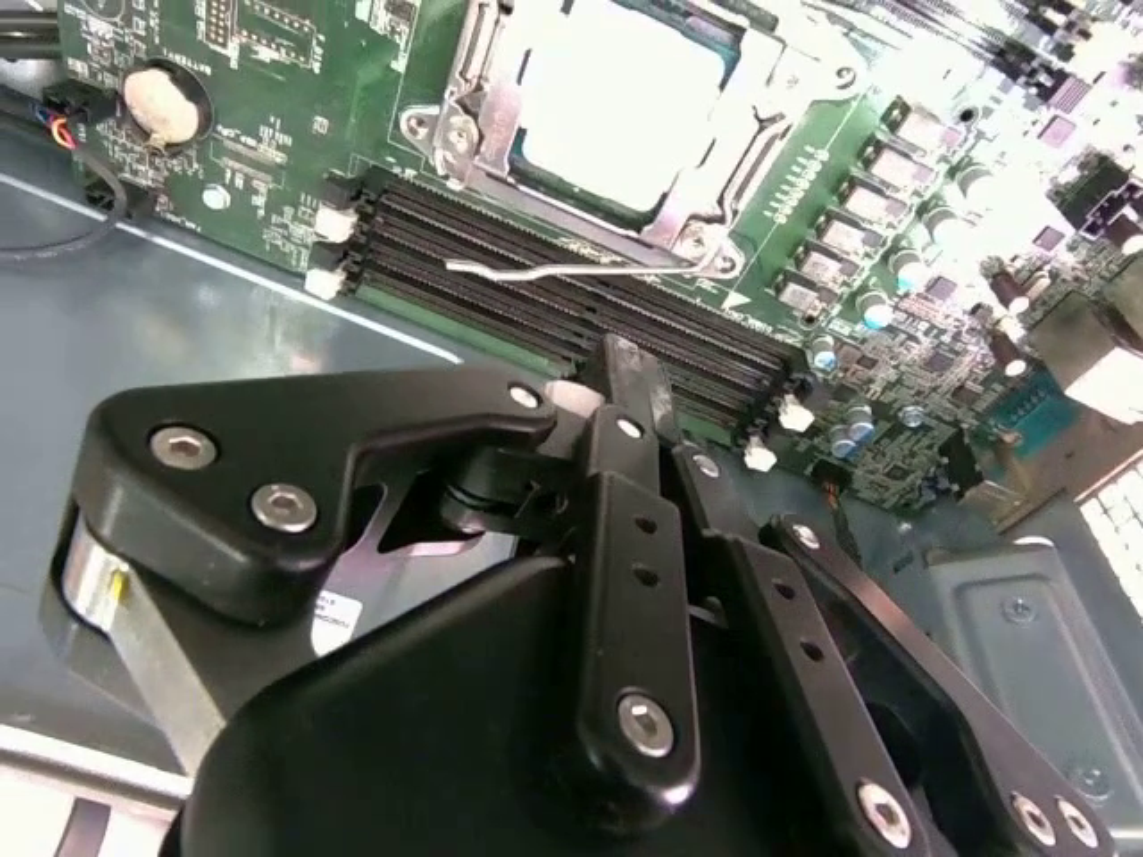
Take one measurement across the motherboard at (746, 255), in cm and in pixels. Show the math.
Real size ≈ 25.7 cm
Endpoints: (250, 255), (1131, 255)
Size in the image = 1131 − 250 = 881 px
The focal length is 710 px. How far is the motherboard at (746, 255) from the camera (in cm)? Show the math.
Depth = focal length × real size / size in the image = 710 × 25.7 / 881 = 20.7 cm
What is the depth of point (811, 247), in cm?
19.6
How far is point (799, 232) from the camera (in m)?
0.198
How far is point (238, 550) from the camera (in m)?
0.067
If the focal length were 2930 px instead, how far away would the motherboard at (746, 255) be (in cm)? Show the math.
Depth = focal length × real size / size in the image = 2930 × 25.7 / 881 = 85.5 cm
